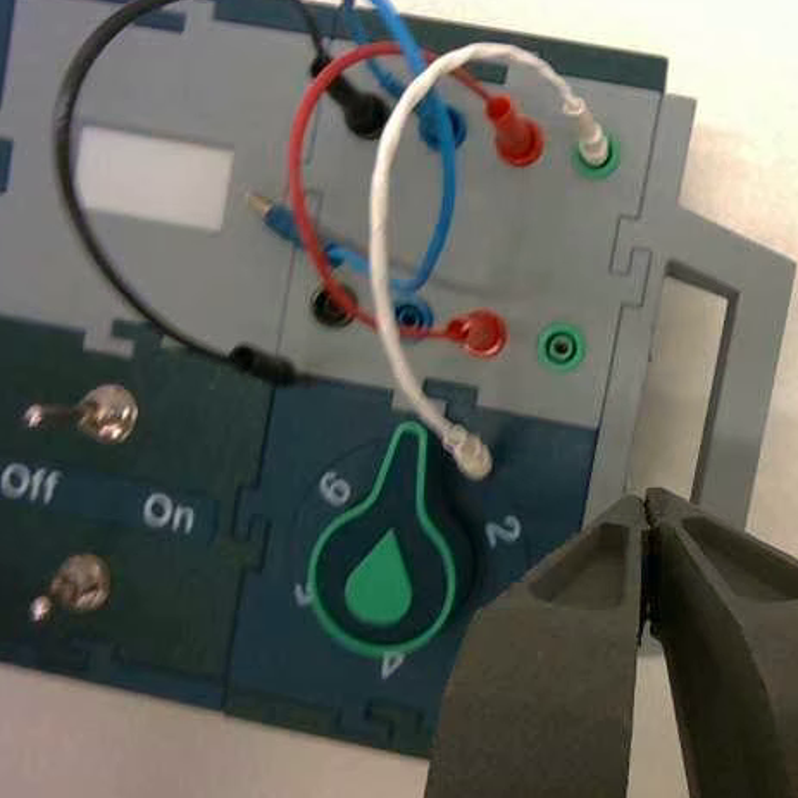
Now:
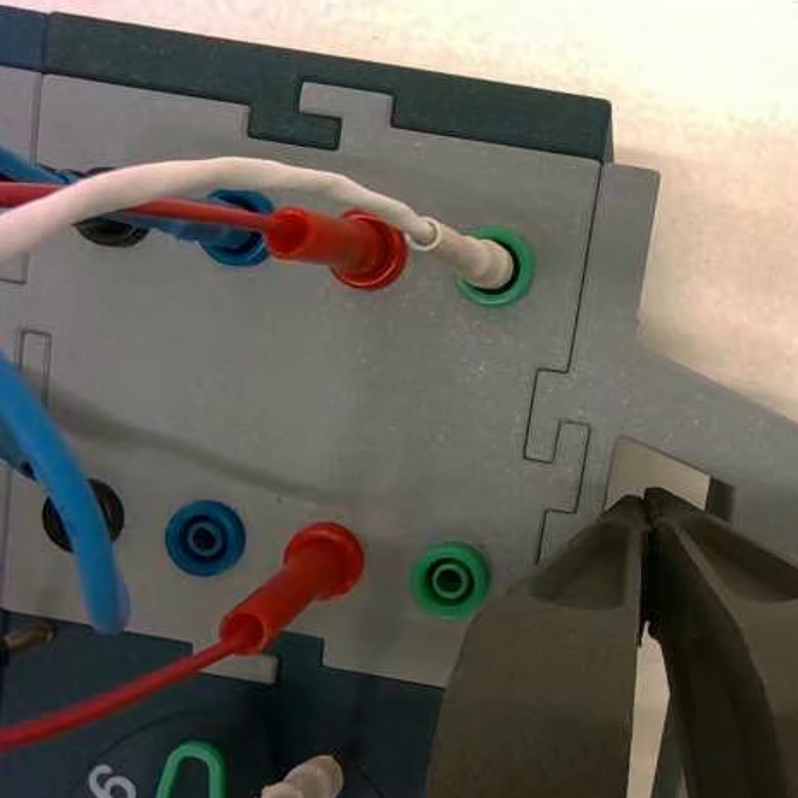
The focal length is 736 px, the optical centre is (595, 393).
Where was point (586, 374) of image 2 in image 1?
[649, 219]
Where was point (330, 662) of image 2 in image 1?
[481, 403]
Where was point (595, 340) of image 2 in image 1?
[655, 198]
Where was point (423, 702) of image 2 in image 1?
[539, 430]
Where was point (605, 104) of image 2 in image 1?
[664, 59]
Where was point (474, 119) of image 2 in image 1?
[586, 67]
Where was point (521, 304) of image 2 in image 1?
[612, 175]
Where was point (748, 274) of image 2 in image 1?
[755, 209]
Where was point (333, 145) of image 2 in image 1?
[502, 81]
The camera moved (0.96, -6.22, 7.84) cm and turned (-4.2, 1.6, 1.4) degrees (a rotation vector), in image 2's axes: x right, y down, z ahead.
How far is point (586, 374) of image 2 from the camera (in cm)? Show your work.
In image 1: (649, 219)
Lens distortion: small
With the camera's turn undone = (649, 219) rotated by (4.2, -1.6, -1.4) degrees = (624, 160)
Shift in y = 160 - 374 = -214 px
Pixels from centre = 160 - 393 = -233 px
Depth = (focal length * move down - pixels from centre * move ahead) / shift = (736 * (-6.22) - (-233) * 7.84) / (-214) = (-4577.92 - (-1826.72)) / (-214) = -2751.2 / (-214) = 12.9 cm
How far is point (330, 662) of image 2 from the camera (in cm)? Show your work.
In image 1: (481, 403)
Lens distortion: small
With the camera's turn undone = (481, 403) rotated by (4.2, -1.6, -1.4) degrees = (459, 352)
Shift in y = 352 - 662 = -310 px
Pixels from centre = 352 - 393 = -41 px
Depth = (focal length * move down - pixels from centre * move ahead) / shift = (736 * (-6.22) - (-41) * 7.84) / (-310) = (-4577.92 - (-321.44)) / (-310) = -4256.48 / (-310) = 13.7 cm
